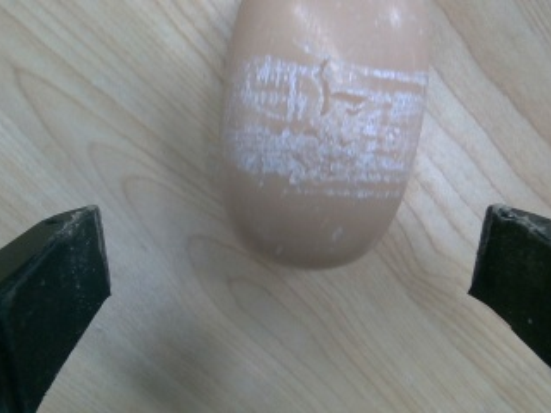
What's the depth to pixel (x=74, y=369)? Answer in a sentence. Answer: The estimated depth of pixel (x=74, y=369) from the camera is 14.4 cm.
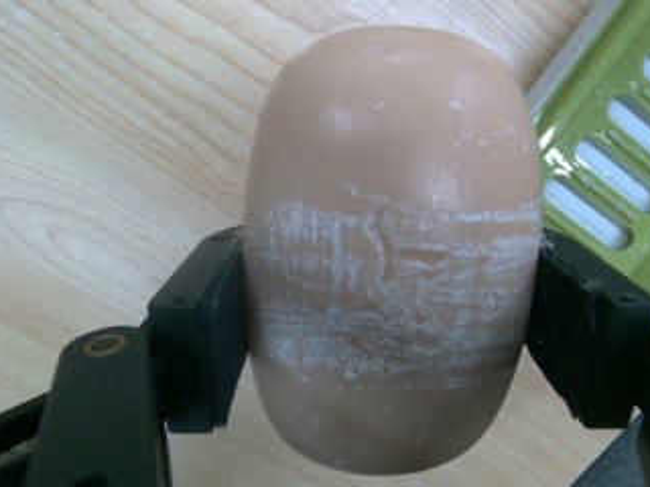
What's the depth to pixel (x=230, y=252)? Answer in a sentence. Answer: The estimated depth of pixel (x=230, y=252) from the camera is 8.3 cm.
